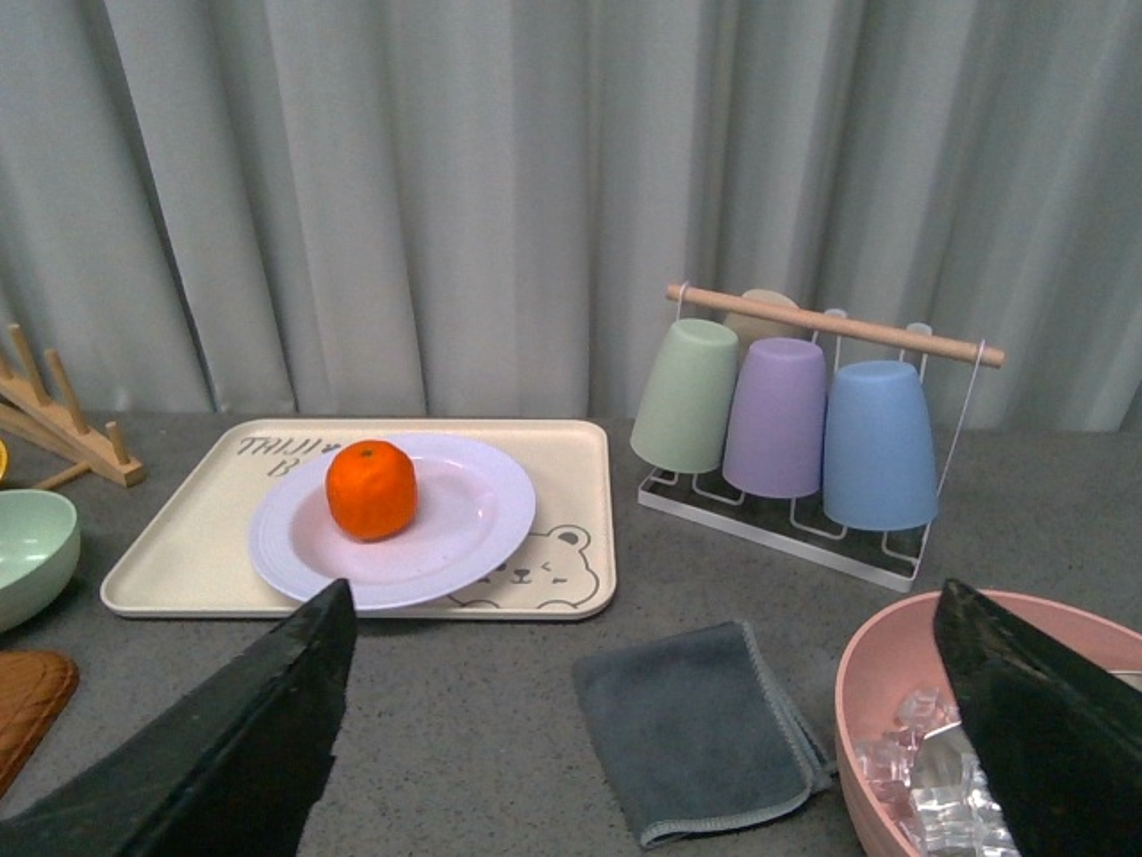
Horizontal centring requires the orange seen at (x=370, y=477) to move toward the right.
Horizontal centring requires the beige bear tray seen at (x=188, y=570) to move toward the right.
To reach the grey cloth seen at (x=703, y=745), the plate seen at (x=473, y=518) would have to move horizontally in the image, toward the right.
Relative to the dish rack seen at (x=794, y=527), the plate seen at (x=473, y=518) is on the left in the image.
Sliding the grey cloth seen at (x=703, y=745) over to the beige bear tray seen at (x=188, y=570) would move it in the image in this vertical direction: up.
